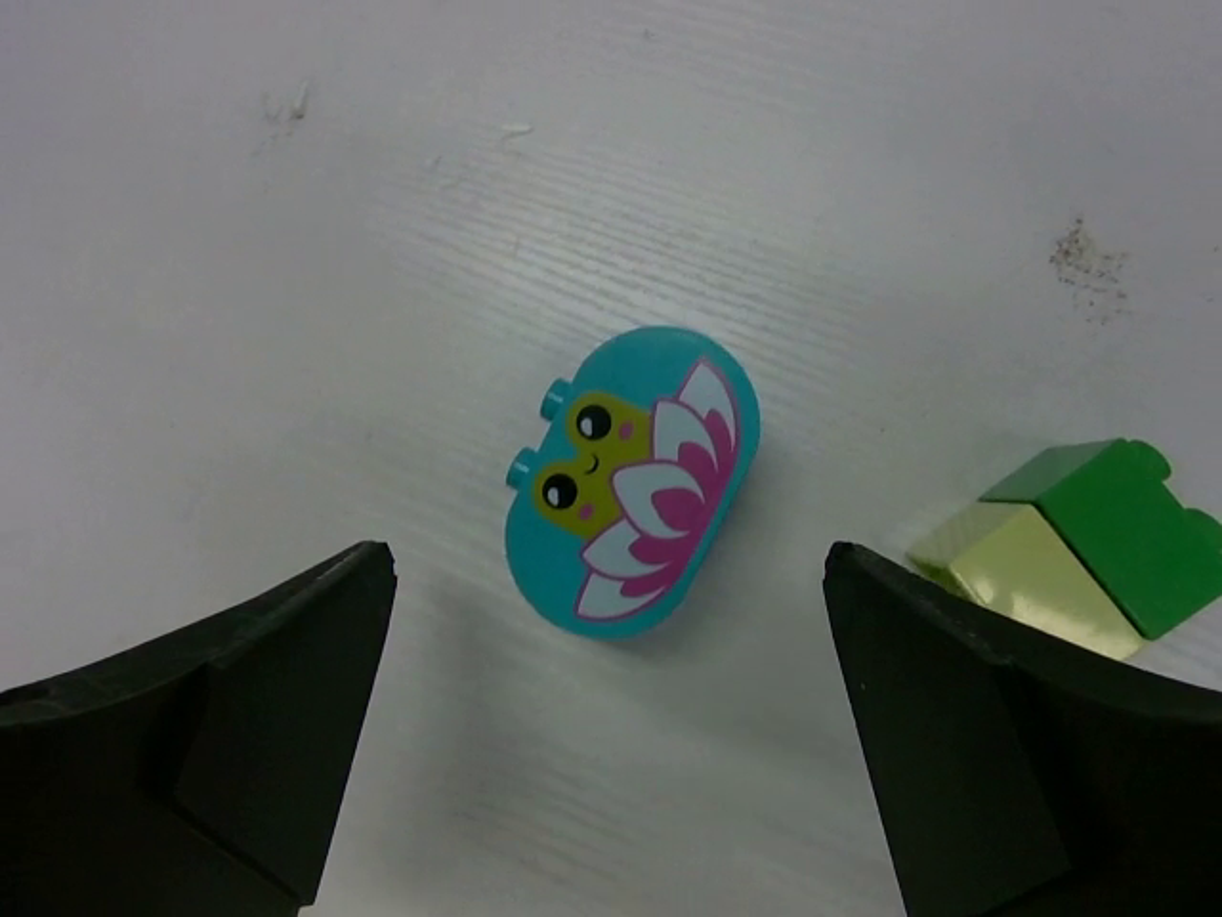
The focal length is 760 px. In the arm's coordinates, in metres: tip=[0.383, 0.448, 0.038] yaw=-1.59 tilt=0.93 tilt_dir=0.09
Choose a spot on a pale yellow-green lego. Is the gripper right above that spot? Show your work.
Pale yellow-green lego: at (995, 554)
Going straight down, the gripper lands at: (604, 560)
Gap right in the picture ~ 0.072 m
Gap up in the picture ~ 0.002 m
Picture right, in the arm's axes = (cos(yaw), sin(yaw)) = (cos(-1.59), sin(-1.59)) = (-0.019, -1.000)
Picture up, in the arm's axes = (-sin(yaw), cos(yaw)) = (1.000, -0.019)
Move = gap right * picture right + gap up * picture up = 0.072 * (-0.019, -1.000) + 0.002 * (1.000, -0.019) = (0.001, -0.072) m
New position = tip + move = (0.383, 0.448) + (0.001, -0.072) = (0.384, 0.376) m
Length of the move = sqrt(0.001**2 + (-0.072)**2) = 0.072 m
Lined up (within 0.02 m)? 0.072 >= 0.02, so no
